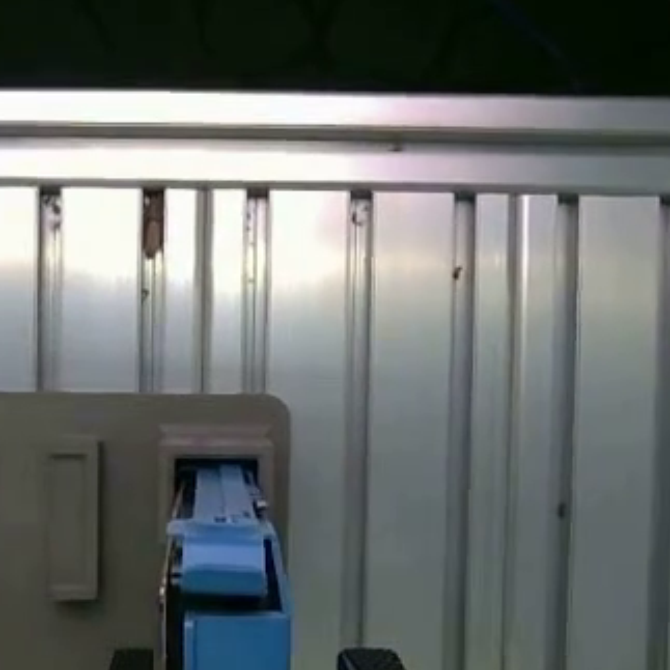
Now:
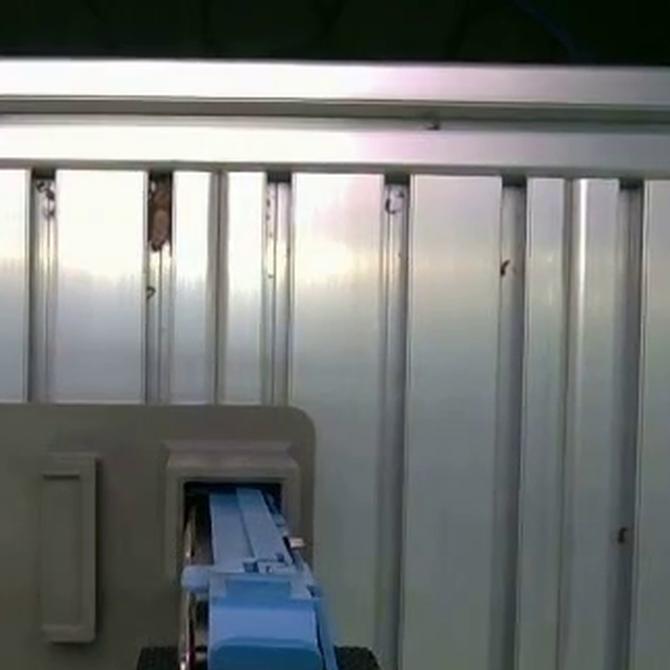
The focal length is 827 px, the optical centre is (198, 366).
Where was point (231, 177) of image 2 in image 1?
[215, 193]
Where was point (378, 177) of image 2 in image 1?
[345, 193]
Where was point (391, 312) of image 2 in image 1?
[356, 313]
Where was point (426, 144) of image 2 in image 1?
[387, 164]
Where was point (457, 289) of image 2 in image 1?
[414, 292]
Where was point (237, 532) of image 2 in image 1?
[216, 497]
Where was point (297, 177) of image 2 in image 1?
[274, 193]
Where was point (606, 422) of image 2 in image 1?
[547, 408]
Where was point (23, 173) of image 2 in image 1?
[32, 190]
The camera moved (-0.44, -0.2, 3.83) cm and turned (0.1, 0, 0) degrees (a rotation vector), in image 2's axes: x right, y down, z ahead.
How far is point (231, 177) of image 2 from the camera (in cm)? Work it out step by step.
Same point in image 1: (215, 193)
Lens distortion: small
With the camera's turn undone = (215, 193) rotated by (-0.1, 0, 0) degrees = (215, 195)
Disparity in y = 195 - 177 = 18 px
Pixels from centre = 195 - 366 = -171 px
Depth = (focal length · move down - pixels from centre · move ahead) / disparity = (827 · (-0.2) - (-171) · 3.83) / 18 = (-165.4 - (-654.93)) / 18 = 489.53 / 18 = 27.2 cm
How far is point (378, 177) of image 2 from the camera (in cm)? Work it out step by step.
Same point in image 1: (345, 193)
Lens distortion: small
With the camera's turn undone = (345, 193) rotated by (-0.1, 0, 0) degrees = (345, 195)
Disparity in x = 345 - 378 = -33 px
Pixels from centre = 345 - 198 = 147 px
Depth = (focal length · move right - pixels from centre · move ahead) / disparity = (827 · (-0.44) - 147 · 3.83) / (-33) = (-363.88 - 563.01) / (-33) = -926.89 / (-33) = 28.1 cm
